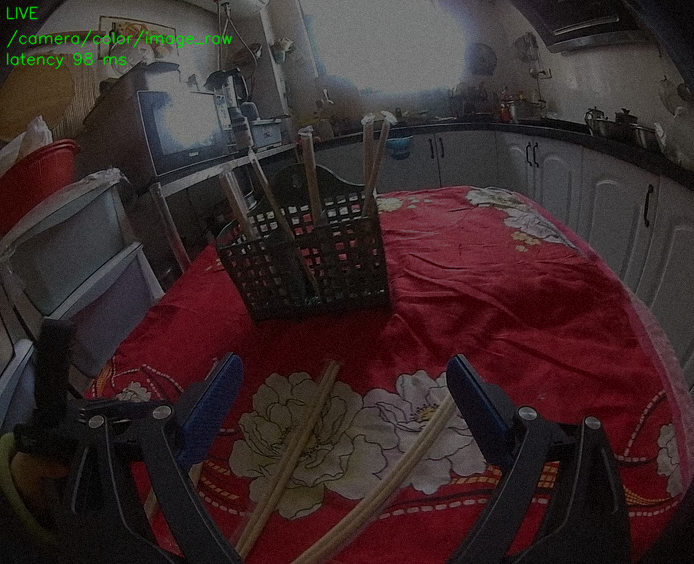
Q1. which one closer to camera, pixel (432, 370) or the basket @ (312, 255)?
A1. Pixel (432, 370)

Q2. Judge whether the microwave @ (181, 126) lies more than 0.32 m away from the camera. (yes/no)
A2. Yes

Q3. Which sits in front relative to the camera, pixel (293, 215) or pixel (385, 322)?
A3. Pixel (385, 322)

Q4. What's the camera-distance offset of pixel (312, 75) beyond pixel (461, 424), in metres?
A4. Roughly 1.476 m

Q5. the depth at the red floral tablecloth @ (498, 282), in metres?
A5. Roughly 0.259 m

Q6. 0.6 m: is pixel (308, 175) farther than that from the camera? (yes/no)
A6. No

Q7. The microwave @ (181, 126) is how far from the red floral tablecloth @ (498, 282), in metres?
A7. Roughly 0.860 m

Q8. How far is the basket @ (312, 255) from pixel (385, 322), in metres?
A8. Roughly 0.101 m

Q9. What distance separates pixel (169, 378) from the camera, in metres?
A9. Roughly 0.258 m

